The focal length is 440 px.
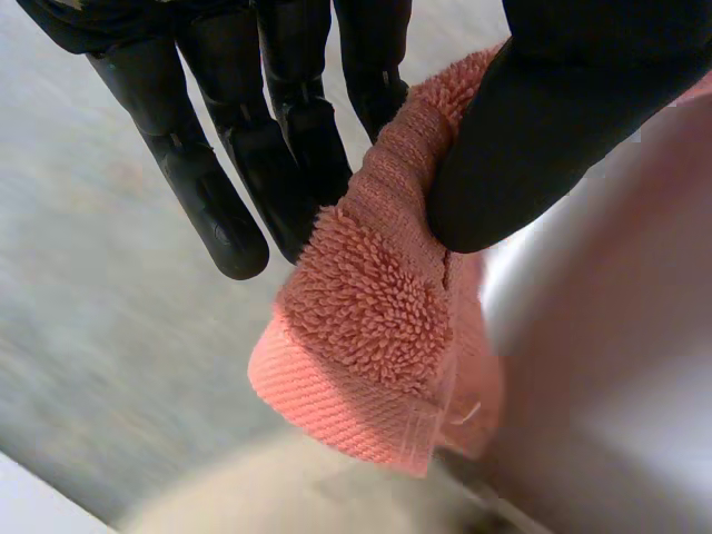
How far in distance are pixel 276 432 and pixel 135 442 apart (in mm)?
165

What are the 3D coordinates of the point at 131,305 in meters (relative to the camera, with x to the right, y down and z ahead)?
(-0.265, 0.041, 0.511)

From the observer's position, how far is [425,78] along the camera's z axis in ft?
1.88

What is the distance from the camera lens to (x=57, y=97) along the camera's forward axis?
496 mm

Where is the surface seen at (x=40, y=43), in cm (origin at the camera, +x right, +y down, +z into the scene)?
(-36.0, -25.8, 49.3)

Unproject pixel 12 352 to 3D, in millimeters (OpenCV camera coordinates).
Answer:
(-389, 92, 488)

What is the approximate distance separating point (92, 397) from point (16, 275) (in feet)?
0.54

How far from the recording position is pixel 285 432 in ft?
1.78

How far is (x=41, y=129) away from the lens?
0.49m

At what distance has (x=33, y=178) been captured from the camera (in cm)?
49.2

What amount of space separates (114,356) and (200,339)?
9.9 centimetres

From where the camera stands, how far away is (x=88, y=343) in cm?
50.3

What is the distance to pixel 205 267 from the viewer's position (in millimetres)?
525

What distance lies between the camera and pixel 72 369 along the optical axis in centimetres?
50.0

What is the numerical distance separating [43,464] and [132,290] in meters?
0.22

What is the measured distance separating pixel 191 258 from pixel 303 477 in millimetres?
305

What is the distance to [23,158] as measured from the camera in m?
0.49

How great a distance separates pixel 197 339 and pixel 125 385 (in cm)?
9.7
